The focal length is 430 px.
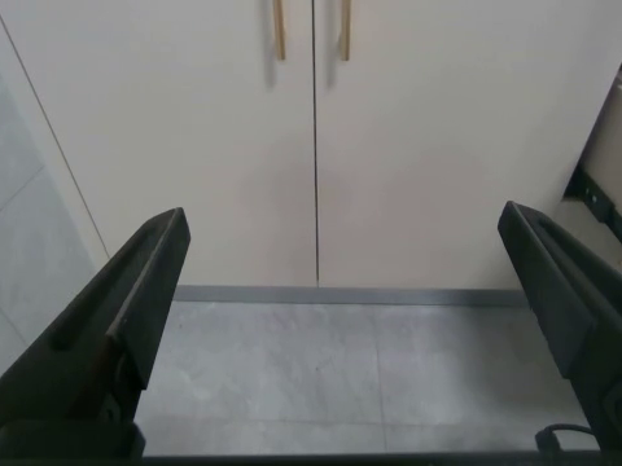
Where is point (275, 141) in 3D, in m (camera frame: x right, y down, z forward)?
(-0.055, -0.143, 0.664)

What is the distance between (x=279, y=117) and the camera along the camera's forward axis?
63.7 centimetres

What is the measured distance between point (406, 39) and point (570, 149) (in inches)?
12.90

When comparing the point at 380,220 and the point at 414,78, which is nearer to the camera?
the point at 414,78

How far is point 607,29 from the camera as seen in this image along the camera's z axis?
0.545 m

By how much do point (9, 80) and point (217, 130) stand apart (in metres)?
0.297

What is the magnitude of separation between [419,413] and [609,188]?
513mm

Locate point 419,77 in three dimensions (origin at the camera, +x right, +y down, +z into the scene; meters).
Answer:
(0.153, -0.220, 0.593)

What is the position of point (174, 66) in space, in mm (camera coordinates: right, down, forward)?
(-189, -231, 589)

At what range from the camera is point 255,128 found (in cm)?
65.1

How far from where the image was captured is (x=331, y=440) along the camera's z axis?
0.766 m

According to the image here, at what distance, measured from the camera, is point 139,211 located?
0.752 meters

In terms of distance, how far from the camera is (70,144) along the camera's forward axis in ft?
2.189

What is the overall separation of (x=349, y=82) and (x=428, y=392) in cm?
61.0

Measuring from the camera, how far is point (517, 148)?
26.05 inches

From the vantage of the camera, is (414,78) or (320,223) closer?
(414,78)

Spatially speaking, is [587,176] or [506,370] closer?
[587,176]

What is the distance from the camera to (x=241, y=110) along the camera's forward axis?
0.630 meters

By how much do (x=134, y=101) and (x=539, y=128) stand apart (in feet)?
2.006

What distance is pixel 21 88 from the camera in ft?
2.000

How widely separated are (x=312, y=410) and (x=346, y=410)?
65 millimetres
